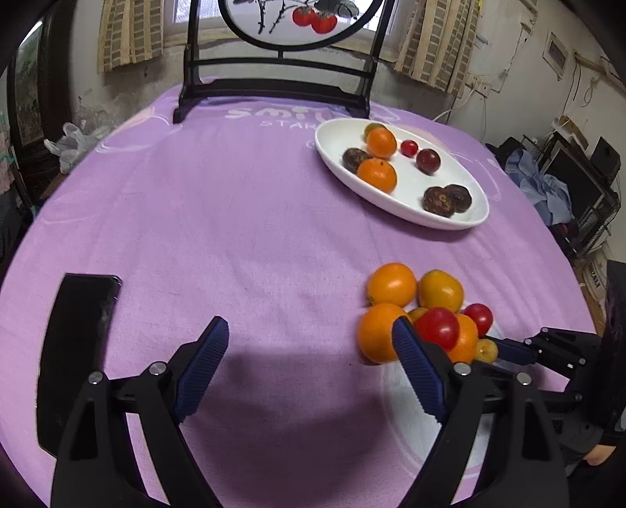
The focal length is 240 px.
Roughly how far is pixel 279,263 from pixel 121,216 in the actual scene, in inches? 6.5 in
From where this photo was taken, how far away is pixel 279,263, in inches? 7.2 in
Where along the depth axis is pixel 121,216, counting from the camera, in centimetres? 17.8 cm
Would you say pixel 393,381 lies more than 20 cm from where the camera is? no
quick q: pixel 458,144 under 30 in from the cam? yes
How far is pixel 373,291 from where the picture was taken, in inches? 6.3 in
